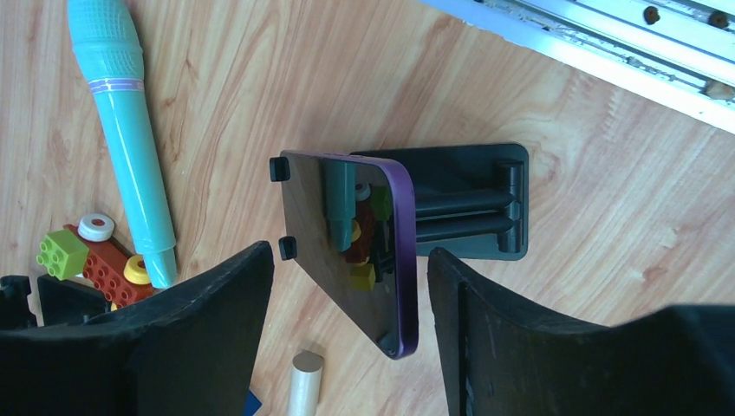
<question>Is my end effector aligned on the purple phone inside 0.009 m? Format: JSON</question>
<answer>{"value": false}</answer>
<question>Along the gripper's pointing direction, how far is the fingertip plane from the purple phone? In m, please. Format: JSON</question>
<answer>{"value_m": 0.013}</answer>
